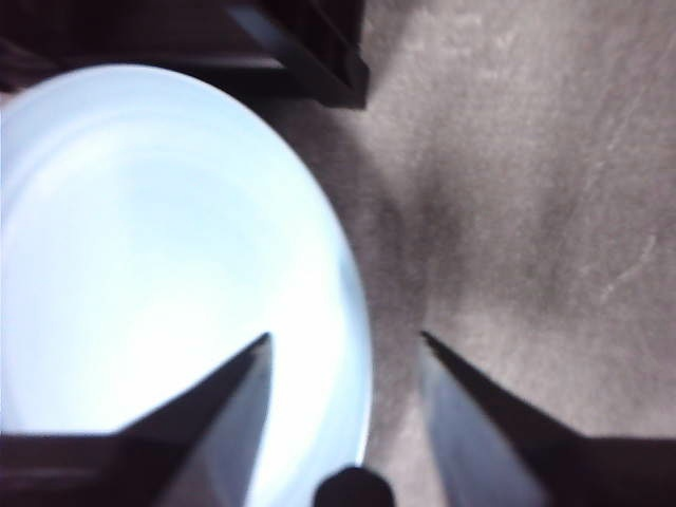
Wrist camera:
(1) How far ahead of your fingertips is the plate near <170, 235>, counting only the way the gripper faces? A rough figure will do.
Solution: Something like 7 centimetres.
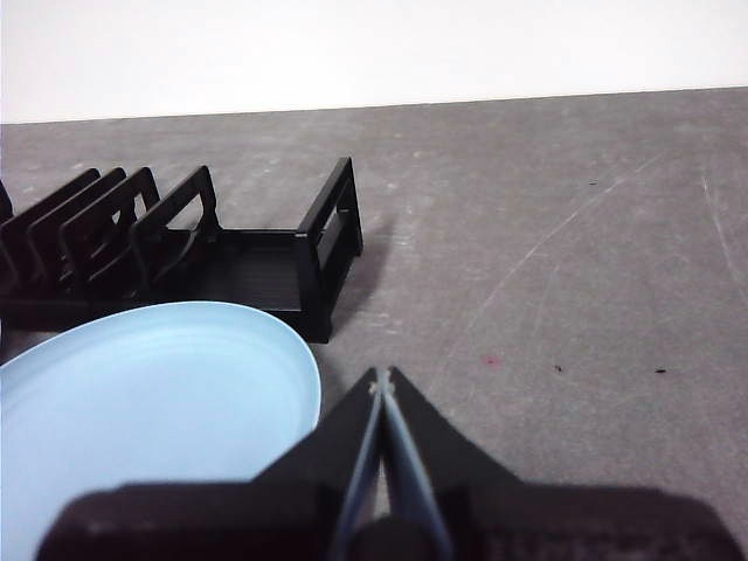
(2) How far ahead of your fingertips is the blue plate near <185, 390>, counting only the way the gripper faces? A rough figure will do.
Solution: Something like 15 centimetres.
